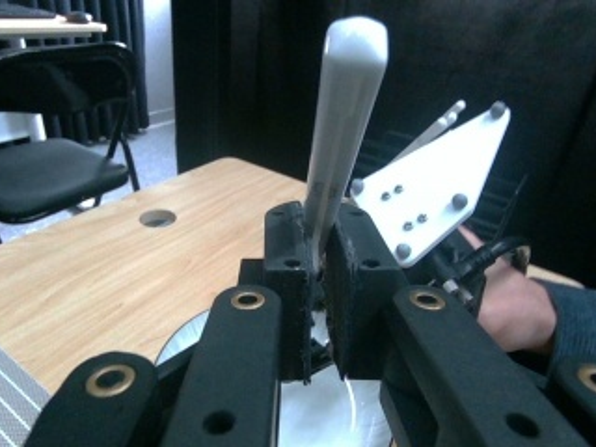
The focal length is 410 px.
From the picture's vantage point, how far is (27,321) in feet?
1.202

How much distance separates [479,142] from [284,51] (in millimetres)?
1463

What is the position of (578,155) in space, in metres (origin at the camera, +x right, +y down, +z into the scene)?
(0.772, -0.188, 1.154)

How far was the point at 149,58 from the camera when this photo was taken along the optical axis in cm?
248.8

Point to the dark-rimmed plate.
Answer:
(185,341)

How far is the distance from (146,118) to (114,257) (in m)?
2.319

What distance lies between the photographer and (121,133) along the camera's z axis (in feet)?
3.771

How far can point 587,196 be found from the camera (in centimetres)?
118.3

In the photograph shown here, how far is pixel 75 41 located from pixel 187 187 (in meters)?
1.871

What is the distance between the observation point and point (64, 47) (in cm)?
81.6

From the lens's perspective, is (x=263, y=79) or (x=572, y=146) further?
(x=263, y=79)

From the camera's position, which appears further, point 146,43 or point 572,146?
point 146,43

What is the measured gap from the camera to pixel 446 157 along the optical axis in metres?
0.200

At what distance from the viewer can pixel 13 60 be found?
75.2 cm

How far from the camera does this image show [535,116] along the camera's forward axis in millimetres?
1175

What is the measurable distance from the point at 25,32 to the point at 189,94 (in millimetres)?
549

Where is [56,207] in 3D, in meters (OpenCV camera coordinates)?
(-0.595, -0.039, 0.960)

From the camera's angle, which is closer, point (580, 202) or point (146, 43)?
point (580, 202)
